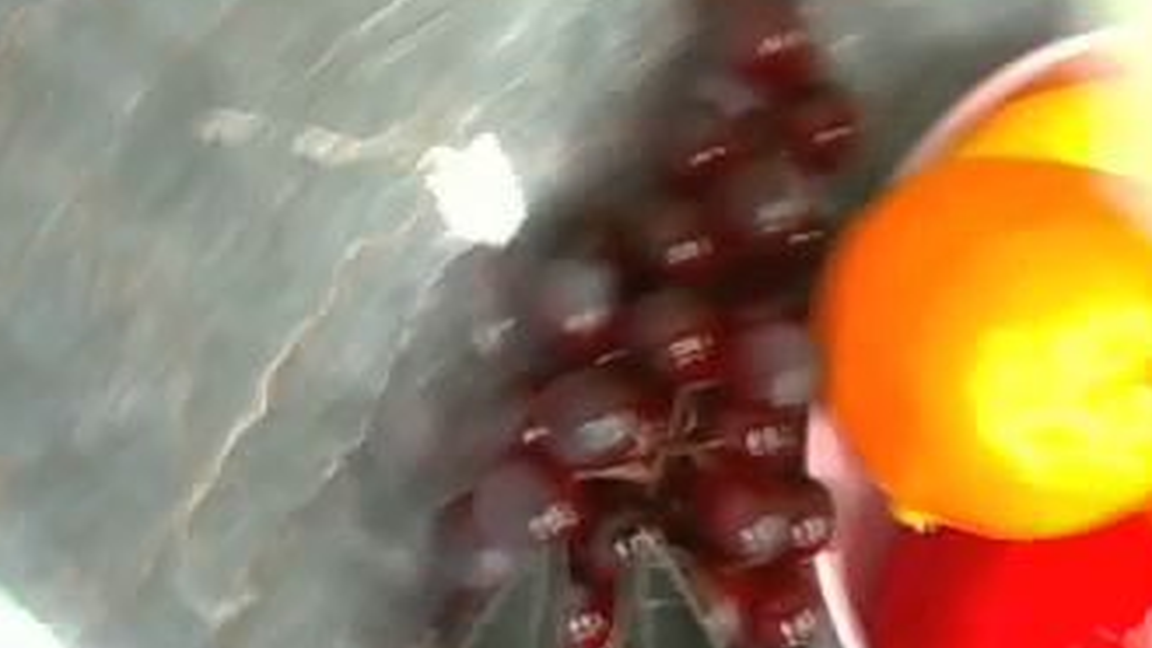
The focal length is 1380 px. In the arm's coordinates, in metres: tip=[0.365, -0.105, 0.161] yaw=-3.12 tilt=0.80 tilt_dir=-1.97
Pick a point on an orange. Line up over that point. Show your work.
Orange: pixel (1024, 362)
Spot straight below the gripper: (310, 381)
Offset right in the image ~ 0.115 m
Offset up in the image ~ 0.009 m
Image right, in the arm's axes = (cos(yaw), sin(yaw)) = (cos(-3.12), sin(-3.12)) = (-1.000, -0.022)
Image up, in the arm's axes = (-sin(yaw), cos(yaw)) = (0.022, -1.000)
Move = offset right * image right + offset up * image up = 0.115 * (-1.000, -0.022) + 0.009 * (0.022, -1.000) = (-0.115, -0.012) m
Goal = tip + move = (0.365, -0.105) + (-0.115, -0.012) = (0.250, -0.117) m
Distance to move = sqrt((-0.115)**2 + (-0.012)**2) = 0.116 m
Lined up before moving (within 0.02 m)? 0.116 >= 0.02, so no
